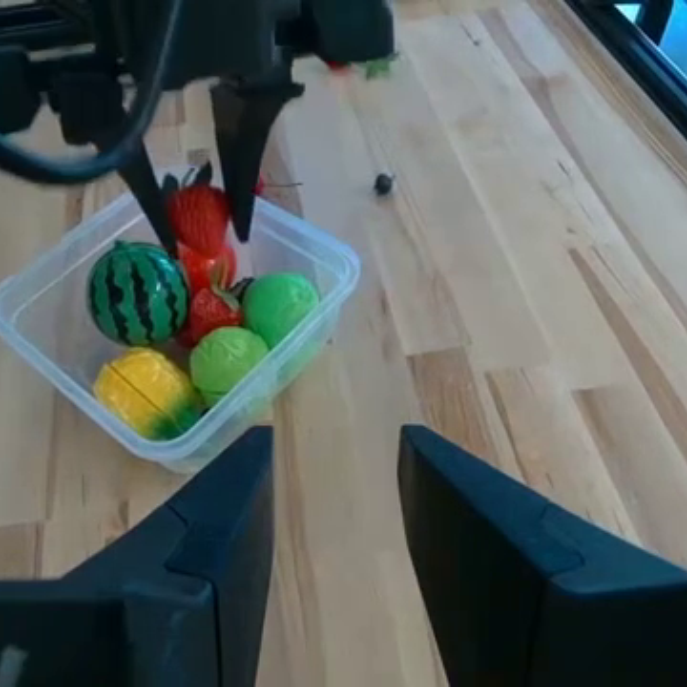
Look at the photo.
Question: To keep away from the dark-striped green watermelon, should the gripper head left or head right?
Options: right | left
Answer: right

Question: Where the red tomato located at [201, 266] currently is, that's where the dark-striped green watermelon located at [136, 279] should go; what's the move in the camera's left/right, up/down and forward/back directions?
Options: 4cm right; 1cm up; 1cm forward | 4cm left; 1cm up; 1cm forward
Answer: 4cm right; 1cm up; 1cm forward

